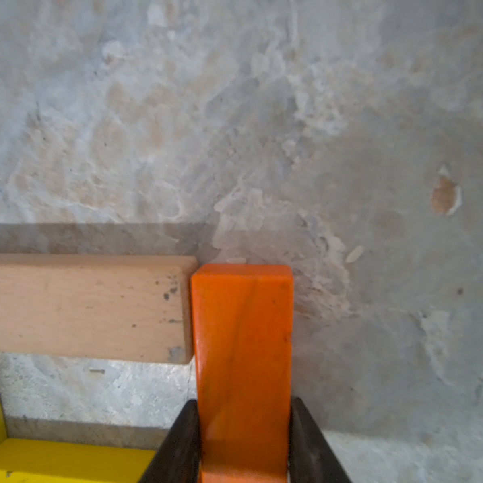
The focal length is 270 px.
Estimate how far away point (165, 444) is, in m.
0.073
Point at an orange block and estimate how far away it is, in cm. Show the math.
Location: (242, 296)
Opposite edges: (196, 373), (290, 373)
Span in the image = 290 - 196 = 94 px
Physical span: about 2.8 cm
Depth = focal length * physical span / span in the image = 270 * 2.8 / 94 = 8.0 cm
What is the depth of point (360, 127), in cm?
7.8
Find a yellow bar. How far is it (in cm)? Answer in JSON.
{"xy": [25, 460], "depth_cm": 11.0}
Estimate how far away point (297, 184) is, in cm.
8.4
